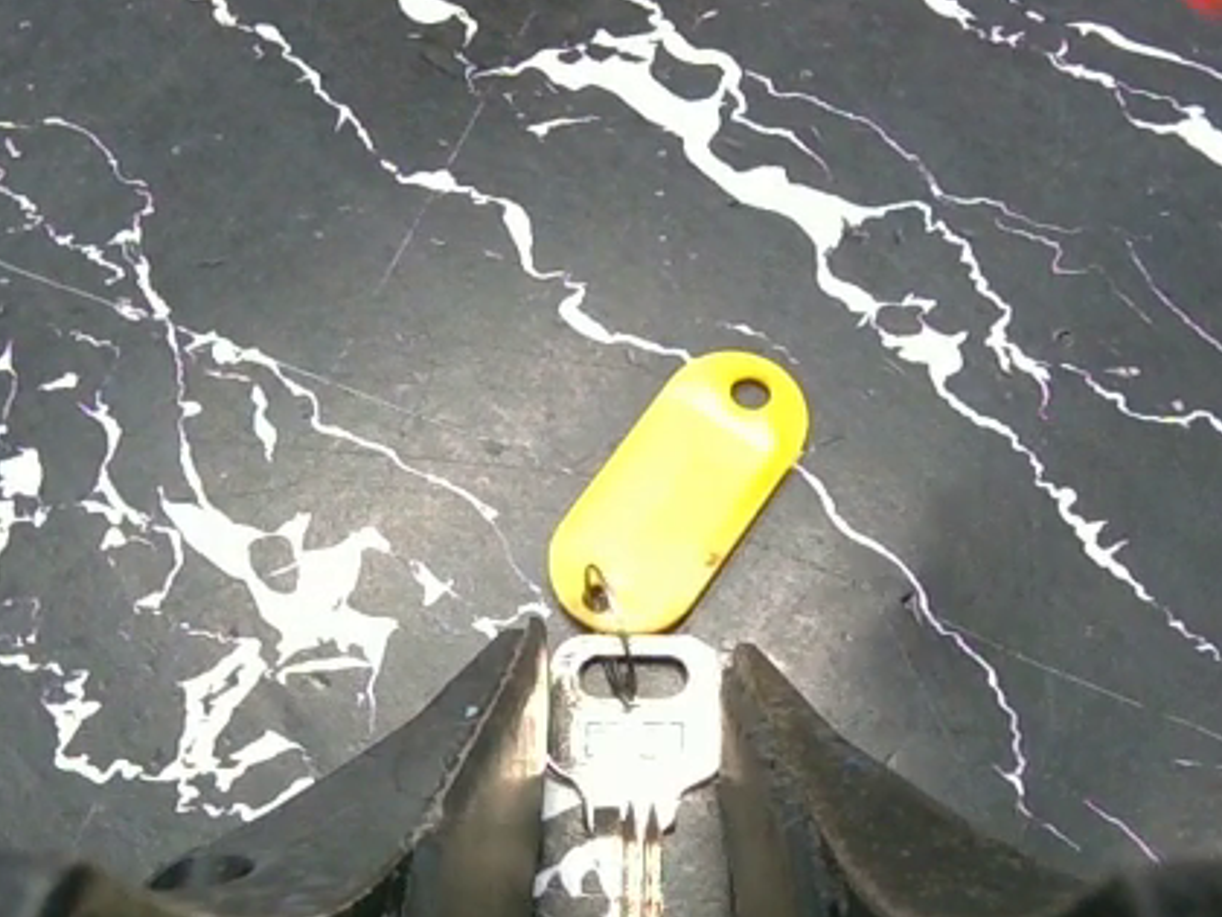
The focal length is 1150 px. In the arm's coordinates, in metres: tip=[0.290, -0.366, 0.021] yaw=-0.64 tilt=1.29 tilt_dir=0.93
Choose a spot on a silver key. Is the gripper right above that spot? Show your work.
Silver key: at (635, 752)
Where the gripper would land: (627, 685)
Error right in the image: about 0.001 m
Error up in the image: about -0.009 m
Image right, in the arm's axes = (cos(yaw), sin(yaw)) = (cos(-0.64), sin(-0.64)) = (0.802, -0.597)
Image up, in the arm's axes = (-sin(yaw), cos(yaw)) = (0.597, 0.802)
Move = error right * image right + error up * image up = 0.001 * (0.802, -0.597) + (-0.009) * (0.597, 0.802) = (-0.005, -0.008) m
New position = tip + move = (0.290, -0.366) + (-0.005, -0.008) = (0.285, -0.374) m
Distance to move = sqrt((-0.005)^2 + (-0.008)^2) = 0.009 m
Lined up (within 0.02 m)? 0.009 < 0.02, so yes
